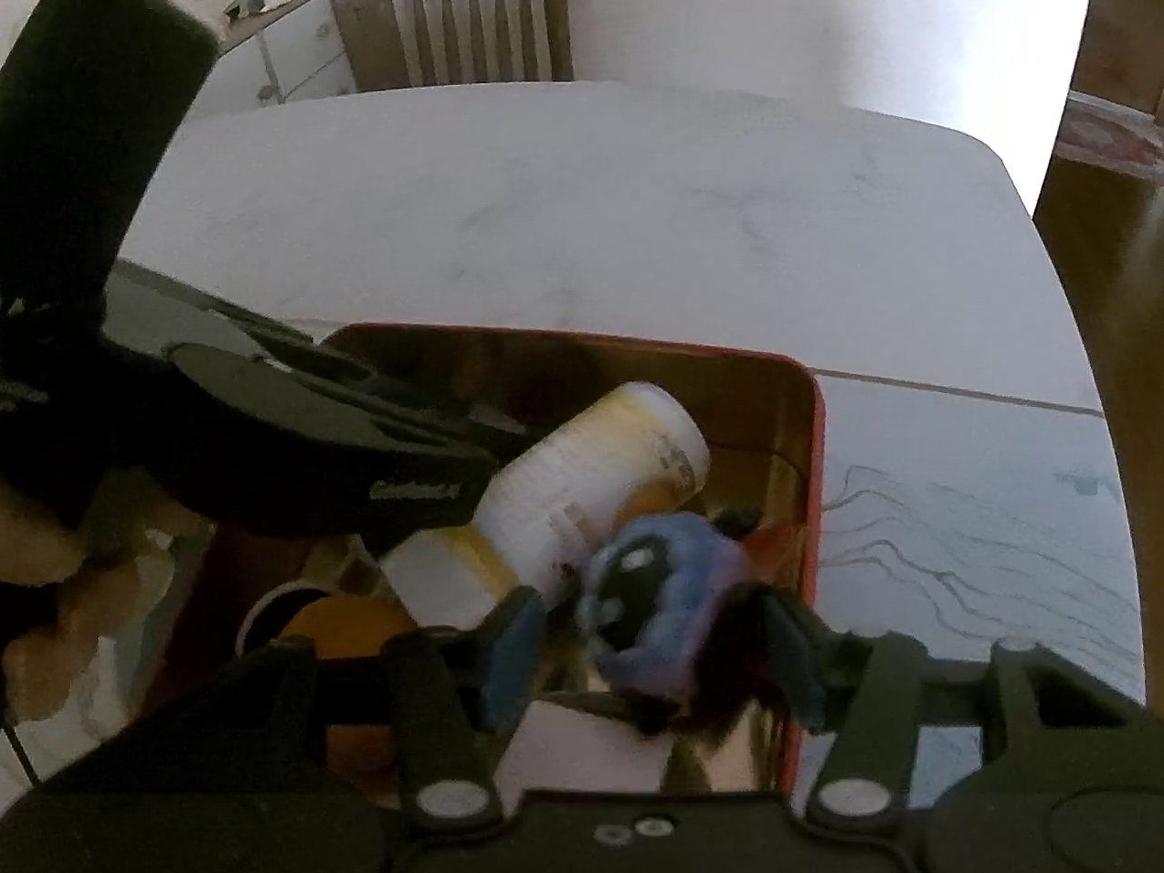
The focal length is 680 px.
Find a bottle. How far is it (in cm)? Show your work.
Pixel: (627, 458)
Opposite edges: (415, 619), (691, 419)
Apparent span = √((691 - 415)² + (619 - 419)²) = 341 px
Real span ≈ 10.5 cm
Distance from the camera = focal length · real span / apparent span = 680 · 10.5 / 341 = 20.9 cm
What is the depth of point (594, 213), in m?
0.38
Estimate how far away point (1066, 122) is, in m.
1.94
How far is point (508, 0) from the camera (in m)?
0.94
